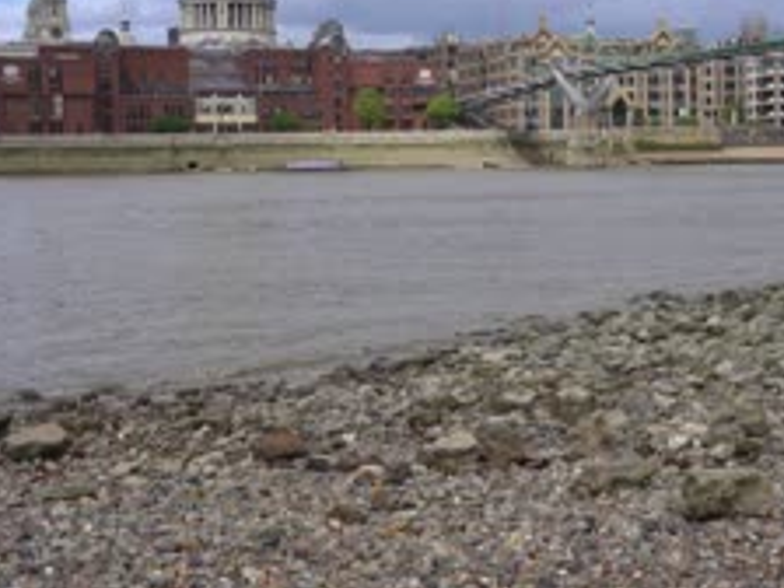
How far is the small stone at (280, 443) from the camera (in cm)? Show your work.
Opposite edges: (251, 448), (306, 443)
True size ≈ 39.2 cm
Apparent size = sqrt((306 - 251)^2 + (448 - 443)^2) = 55 px
Focal length ≈ 1460 px
Distance from the camera = focal length * true size / apparent size = 1460 * 39.2 / 55 = 1040.6 cm
